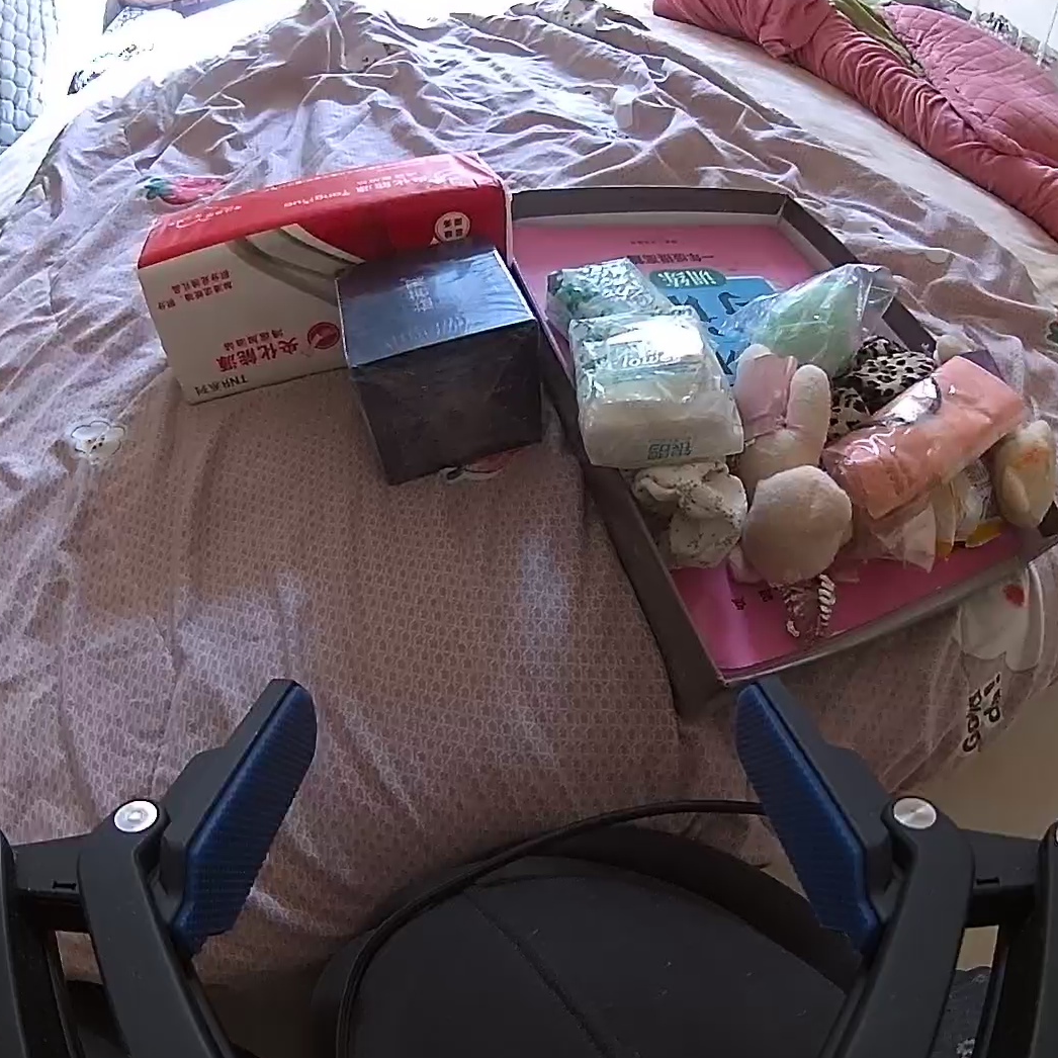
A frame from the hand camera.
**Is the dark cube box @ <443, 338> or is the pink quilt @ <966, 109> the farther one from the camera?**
the pink quilt

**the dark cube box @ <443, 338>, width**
~73 millimetres

